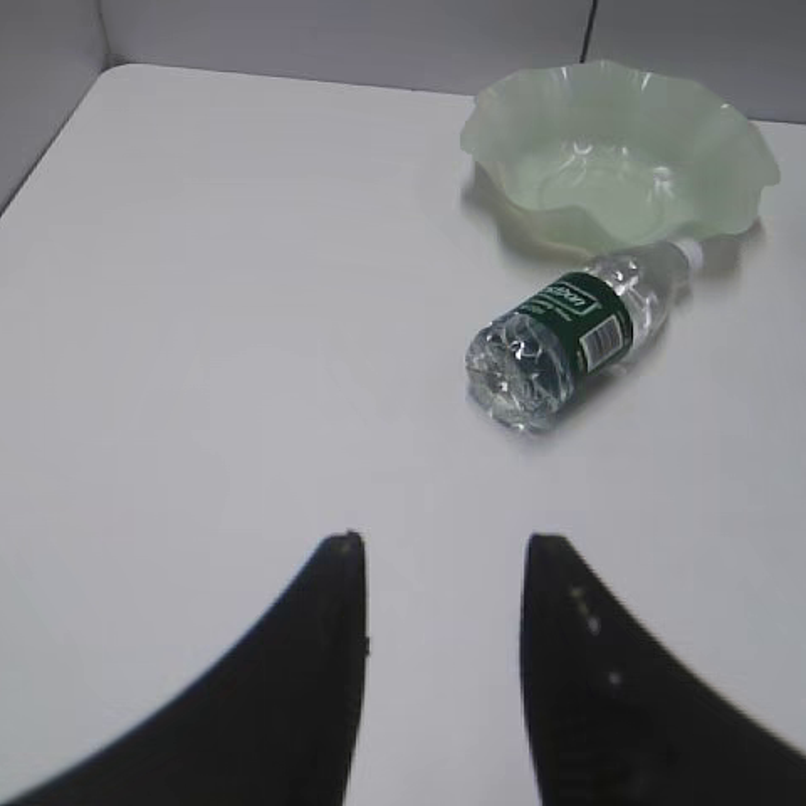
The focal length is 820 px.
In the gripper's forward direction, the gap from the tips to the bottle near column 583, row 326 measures 31.9 cm.
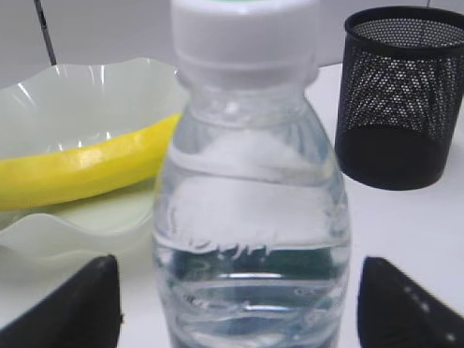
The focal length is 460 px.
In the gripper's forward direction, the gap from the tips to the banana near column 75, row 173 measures 17.3 cm.
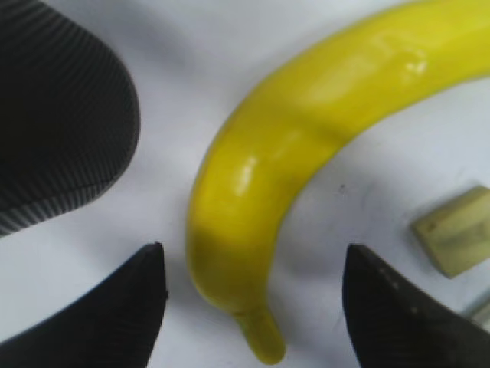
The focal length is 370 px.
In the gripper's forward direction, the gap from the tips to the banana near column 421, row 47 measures 3.8 cm.
